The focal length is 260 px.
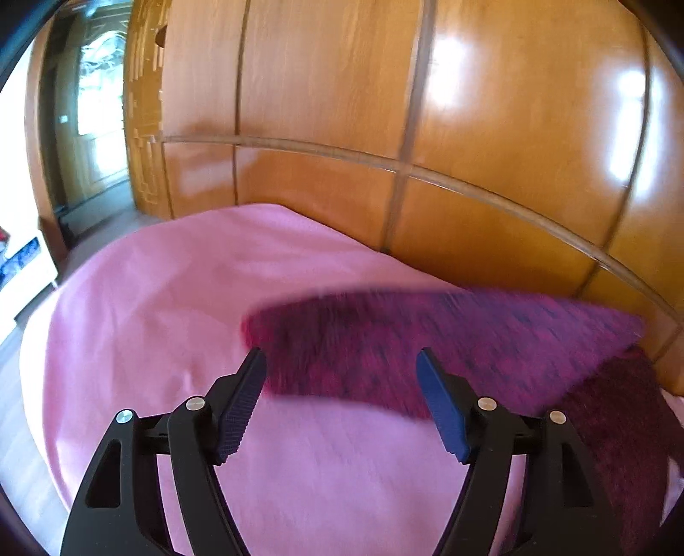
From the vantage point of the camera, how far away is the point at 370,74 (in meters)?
0.319

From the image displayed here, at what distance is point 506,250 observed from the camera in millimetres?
362

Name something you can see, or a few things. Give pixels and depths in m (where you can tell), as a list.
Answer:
- doorway (94, 128)
- small dark red patterned garment (428, 342)
- pink sheet (171, 321): 0.245 m

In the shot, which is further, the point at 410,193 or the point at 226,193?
the point at 226,193

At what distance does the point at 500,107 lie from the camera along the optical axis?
0.257 metres

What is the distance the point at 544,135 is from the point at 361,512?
0.465 metres

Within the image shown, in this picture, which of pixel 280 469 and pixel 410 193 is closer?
pixel 280 469

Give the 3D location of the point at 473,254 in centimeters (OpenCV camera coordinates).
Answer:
(21.8, -5.0, 39.6)

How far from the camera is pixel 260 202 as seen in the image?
56.1 centimetres

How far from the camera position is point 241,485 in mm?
140

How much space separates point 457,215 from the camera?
0.377 metres

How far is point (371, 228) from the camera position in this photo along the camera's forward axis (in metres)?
0.471

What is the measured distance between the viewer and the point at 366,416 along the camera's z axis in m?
0.200

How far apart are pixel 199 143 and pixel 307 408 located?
68.5 centimetres

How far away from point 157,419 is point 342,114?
0.464 meters

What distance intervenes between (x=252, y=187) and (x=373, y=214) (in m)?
0.293

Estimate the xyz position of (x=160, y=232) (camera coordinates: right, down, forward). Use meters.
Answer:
(-0.306, -0.089, 0.364)

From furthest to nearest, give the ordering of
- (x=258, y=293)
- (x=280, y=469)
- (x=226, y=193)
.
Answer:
1. (x=226, y=193)
2. (x=258, y=293)
3. (x=280, y=469)
